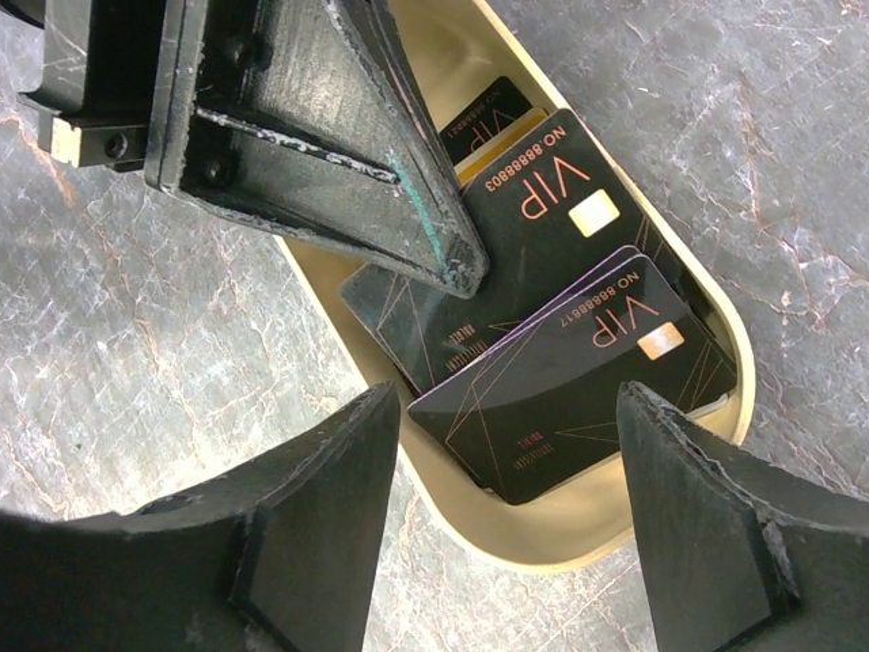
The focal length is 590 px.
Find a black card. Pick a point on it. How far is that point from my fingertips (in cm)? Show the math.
Where the fingertips would meet: pixel (506, 394), depth ~ 15.0 cm
Black card: pixel (518, 414), depth ~ 17.1 cm
Ahead = object depth - fingertip depth = 17.1 - 15.0 = 2.1 cm
Right of the fingertips ~ 0.3 cm
Down from the fingertips ~ 0.8 cm
Total distance = sqrt(ahead**2 + right**2 + down**2) = sqrt(2.1**2 + 0.3**2 + 0.8**2) = 2.3 cm
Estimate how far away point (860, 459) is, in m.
0.172
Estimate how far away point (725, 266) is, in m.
0.190
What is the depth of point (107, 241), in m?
0.290
